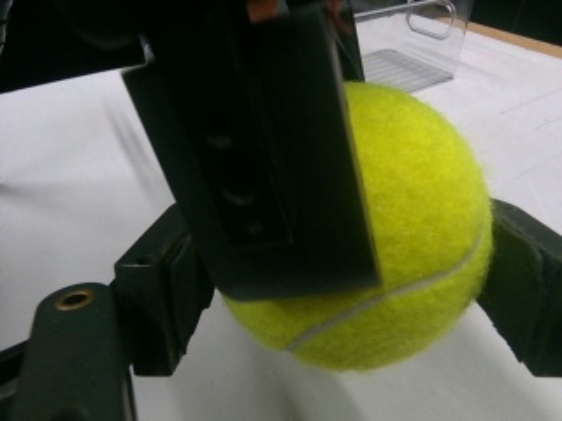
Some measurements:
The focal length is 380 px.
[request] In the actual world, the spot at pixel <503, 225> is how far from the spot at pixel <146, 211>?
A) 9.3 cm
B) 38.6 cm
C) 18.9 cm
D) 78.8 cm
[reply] C
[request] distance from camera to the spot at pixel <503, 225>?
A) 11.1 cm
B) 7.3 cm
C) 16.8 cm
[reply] B
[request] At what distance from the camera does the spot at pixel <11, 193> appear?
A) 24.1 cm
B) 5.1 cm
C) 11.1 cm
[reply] A
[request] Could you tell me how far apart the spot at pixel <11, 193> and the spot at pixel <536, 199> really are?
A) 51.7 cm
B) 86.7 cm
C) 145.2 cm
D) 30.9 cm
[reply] D
